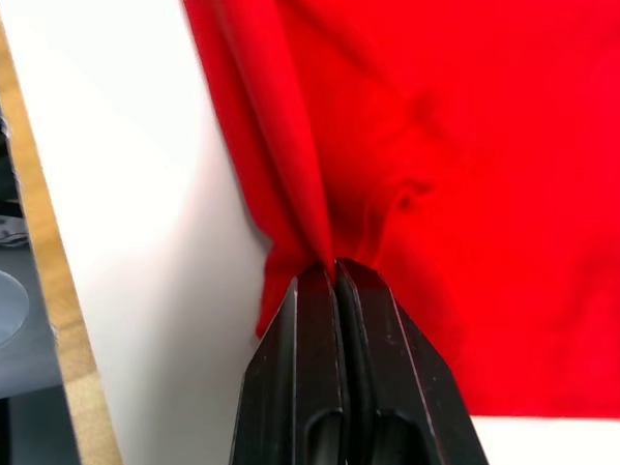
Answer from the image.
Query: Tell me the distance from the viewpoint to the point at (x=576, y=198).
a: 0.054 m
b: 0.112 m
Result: b
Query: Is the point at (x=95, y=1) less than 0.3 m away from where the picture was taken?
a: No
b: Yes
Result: b
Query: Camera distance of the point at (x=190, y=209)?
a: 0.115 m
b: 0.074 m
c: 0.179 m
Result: a
